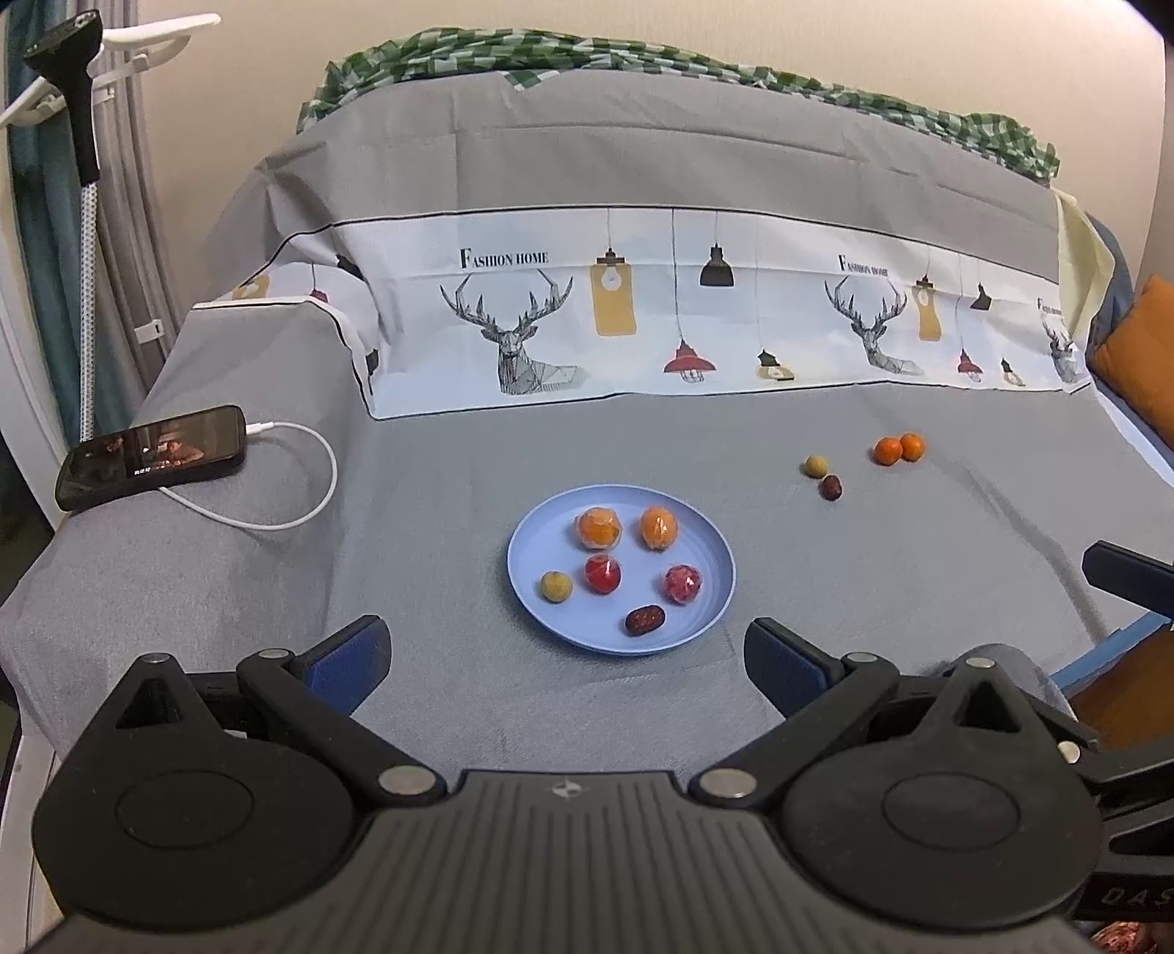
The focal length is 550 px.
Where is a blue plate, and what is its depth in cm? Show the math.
Location: (544, 541)
Endpoints: (511, 538), (729, 600)
Apparent span = √((729 − 511)² + (600 − 538)²) = 227 px
True span ≈ 19.7 cm
Depth = focal length × true span / apparent span = 550 × 19.7 / 227 = 47.7 cm
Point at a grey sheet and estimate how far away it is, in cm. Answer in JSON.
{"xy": [947, 555], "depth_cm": 49.7}
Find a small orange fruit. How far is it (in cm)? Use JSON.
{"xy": [886, 452], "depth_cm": 61.4}
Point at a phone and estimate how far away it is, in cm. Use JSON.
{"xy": [202, 445], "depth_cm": 32.8}
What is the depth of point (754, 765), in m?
0.062
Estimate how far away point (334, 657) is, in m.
0.108
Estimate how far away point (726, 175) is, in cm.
71.0
